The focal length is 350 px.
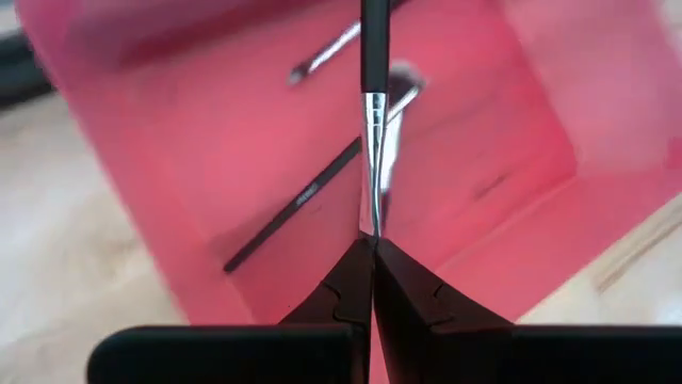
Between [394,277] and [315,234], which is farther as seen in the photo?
[315,234]

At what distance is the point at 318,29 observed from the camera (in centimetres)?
19.9

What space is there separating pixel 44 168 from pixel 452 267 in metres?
0.216

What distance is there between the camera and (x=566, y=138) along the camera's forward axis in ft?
0.769

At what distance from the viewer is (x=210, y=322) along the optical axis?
6.64 inches

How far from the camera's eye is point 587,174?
0.234 meters

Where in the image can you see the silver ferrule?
(374, 120)

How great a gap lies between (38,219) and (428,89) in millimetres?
215

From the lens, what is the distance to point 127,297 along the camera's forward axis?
0.530 feet

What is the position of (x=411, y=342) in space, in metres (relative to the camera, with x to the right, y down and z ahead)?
(0.013, 0.029, 0.067)

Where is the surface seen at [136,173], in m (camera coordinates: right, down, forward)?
(-0.101, -0.011, 0.168)

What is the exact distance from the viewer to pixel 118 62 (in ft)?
0.551

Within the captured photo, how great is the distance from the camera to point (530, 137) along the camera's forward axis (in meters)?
0.227

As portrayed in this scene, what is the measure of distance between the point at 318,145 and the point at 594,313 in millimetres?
210

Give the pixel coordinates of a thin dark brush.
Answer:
[371,64]

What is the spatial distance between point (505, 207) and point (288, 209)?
13.6 cm

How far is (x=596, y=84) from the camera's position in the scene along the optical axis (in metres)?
0.211

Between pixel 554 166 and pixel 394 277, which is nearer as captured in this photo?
pixel 394 277

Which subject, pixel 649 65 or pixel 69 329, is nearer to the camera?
pixel 69 329
